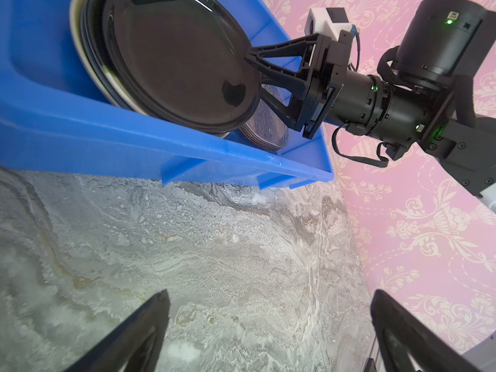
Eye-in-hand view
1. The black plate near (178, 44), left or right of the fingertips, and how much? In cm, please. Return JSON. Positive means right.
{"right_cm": -8.8}
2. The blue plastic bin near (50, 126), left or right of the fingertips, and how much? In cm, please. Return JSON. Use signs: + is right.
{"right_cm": -7.9}
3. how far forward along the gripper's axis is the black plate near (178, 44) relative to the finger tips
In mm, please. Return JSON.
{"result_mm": 172}
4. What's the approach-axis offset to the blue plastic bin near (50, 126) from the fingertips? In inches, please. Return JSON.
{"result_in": 0.5}
